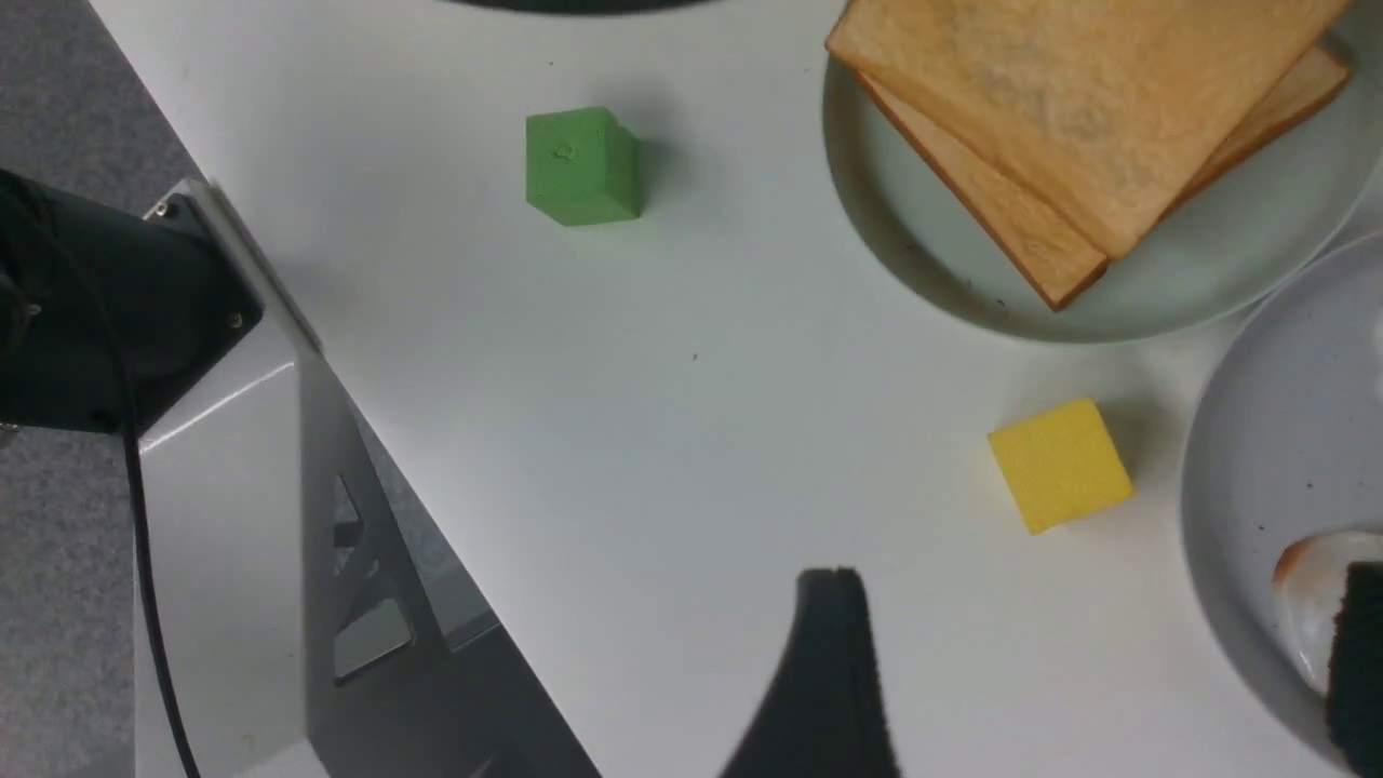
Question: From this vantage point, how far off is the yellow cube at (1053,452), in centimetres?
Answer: Estimated at 31.6 centimetres.

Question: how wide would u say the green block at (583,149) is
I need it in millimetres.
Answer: Close to 44 millimetres.

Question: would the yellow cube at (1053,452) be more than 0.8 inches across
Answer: Yes.

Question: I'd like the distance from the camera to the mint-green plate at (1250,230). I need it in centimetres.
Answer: About 33.7 centimetres from the camera.

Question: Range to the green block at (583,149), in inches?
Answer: Depth: 15.0 inches.

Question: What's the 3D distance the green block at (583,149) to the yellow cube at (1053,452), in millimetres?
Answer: That's roughly 207 millimetres.

